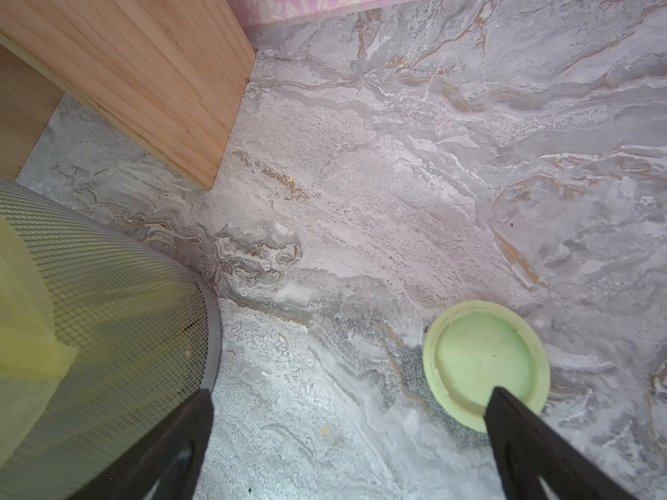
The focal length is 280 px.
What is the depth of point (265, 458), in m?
0.221
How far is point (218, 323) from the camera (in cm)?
26.5
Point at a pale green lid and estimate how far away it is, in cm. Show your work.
Location: (482, 348)
Opposite edges: (428, 383), (541, 343)
Apparent size = √((541 - 428)² + (383 - 343)²) = 120 px
Actual size ≈ 7.9 cm
Depth = focal length · actual size / apparent size = 280 · 7.9 / 120 = 18.4 cm
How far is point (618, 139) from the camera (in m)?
0.229
